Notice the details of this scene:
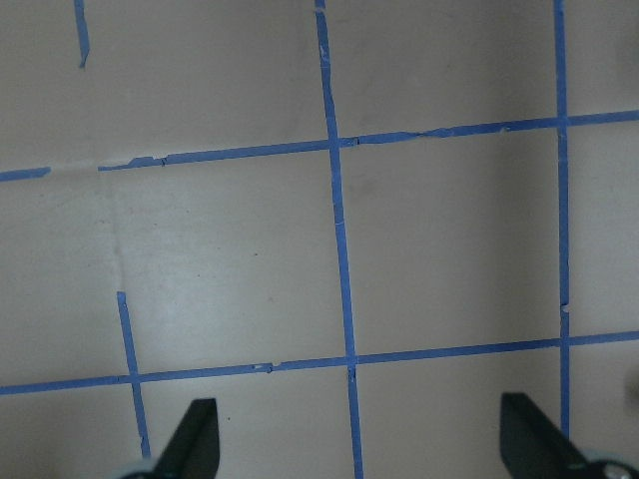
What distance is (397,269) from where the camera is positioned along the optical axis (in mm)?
507

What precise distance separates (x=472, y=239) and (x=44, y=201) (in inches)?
18.21

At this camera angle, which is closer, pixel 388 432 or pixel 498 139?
pixel 498 139

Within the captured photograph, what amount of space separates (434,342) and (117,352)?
0.357 metres

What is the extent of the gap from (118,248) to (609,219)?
0.531m

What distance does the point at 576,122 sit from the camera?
481 millimetres

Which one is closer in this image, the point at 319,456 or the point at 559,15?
the point at 559,15

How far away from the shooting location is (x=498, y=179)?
1.610 ft

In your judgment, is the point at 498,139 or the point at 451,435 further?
the point at 451,435

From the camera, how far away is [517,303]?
51.1cm

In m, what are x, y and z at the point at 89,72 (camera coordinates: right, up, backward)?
(-0.239, 0.173, -0.477)

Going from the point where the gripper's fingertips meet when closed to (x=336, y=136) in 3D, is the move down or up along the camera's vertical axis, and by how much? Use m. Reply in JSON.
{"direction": "up", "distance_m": 0.166}

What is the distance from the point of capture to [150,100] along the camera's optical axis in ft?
1.579

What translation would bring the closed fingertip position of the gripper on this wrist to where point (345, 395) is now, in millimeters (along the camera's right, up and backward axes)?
(16, -120, -369)

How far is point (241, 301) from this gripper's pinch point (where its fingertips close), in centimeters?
36.8

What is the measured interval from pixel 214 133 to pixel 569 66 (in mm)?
372

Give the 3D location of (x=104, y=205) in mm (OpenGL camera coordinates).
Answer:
(-233, 37, -498)

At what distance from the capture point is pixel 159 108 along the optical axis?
0.482m

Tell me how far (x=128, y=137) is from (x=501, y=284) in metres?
0.430

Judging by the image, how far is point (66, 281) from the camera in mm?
511

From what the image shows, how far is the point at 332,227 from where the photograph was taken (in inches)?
19.69

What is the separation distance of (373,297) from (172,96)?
0.302m

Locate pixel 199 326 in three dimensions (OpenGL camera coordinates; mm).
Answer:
(-136, -97, -518)

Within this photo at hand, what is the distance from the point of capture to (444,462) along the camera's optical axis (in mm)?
541

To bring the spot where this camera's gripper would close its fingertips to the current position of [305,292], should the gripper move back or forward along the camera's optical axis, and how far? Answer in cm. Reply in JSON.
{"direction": "forward", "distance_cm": 35.1}
